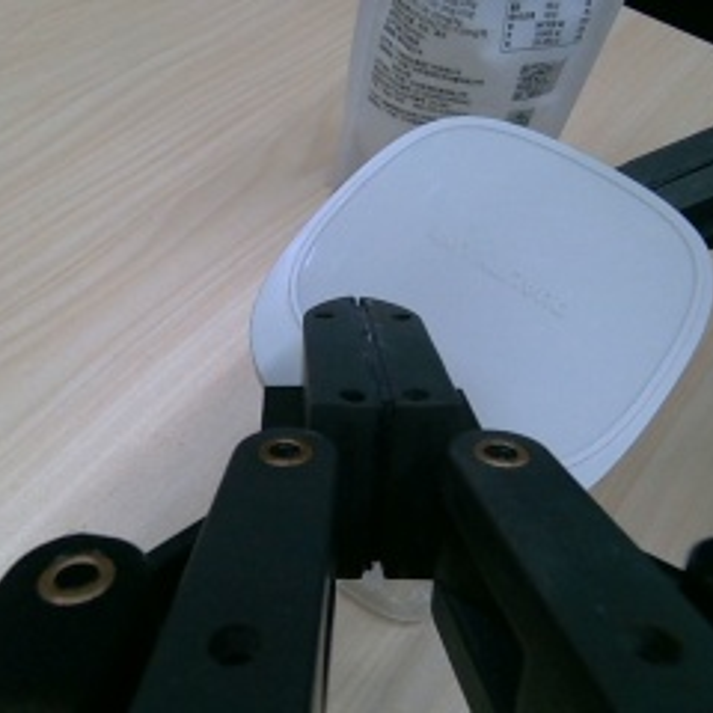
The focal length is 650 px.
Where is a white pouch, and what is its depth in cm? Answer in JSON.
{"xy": [453, 57], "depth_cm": 22.9}
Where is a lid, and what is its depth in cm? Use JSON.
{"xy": [482, 230], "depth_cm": 13.4}
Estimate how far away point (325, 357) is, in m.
0.10
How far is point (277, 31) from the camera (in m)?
0.39
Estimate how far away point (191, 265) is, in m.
0.28
